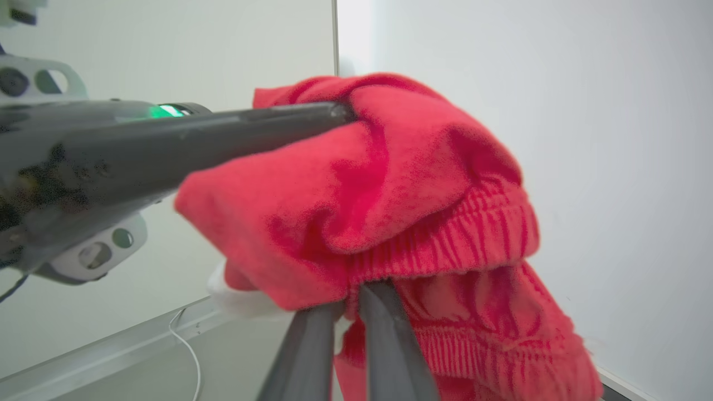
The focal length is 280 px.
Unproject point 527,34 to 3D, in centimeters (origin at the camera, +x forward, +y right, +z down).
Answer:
(51.4, 33.5, -36.9)

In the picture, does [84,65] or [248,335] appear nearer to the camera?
[84,65]

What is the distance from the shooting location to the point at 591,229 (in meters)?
0.521

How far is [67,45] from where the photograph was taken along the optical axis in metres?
0.467

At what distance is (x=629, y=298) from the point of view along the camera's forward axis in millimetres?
497

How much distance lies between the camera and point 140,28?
0.519m

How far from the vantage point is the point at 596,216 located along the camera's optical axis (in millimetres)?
509

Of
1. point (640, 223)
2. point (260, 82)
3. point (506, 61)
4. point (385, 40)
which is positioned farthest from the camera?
point (385, 40)

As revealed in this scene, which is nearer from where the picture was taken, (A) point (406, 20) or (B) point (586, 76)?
(B) point (586, 76)

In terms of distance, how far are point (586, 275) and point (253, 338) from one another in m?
0.796

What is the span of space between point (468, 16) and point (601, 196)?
0.475m

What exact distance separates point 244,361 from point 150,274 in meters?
0.307

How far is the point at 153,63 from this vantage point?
0.549 m

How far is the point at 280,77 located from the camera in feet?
2.272

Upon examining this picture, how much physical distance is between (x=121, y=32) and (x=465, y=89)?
2.433ft

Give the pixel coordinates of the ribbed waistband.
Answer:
[445, 234]

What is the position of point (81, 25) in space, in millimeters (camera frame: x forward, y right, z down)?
(468, -510, -368)

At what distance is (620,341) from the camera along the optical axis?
1.725ft
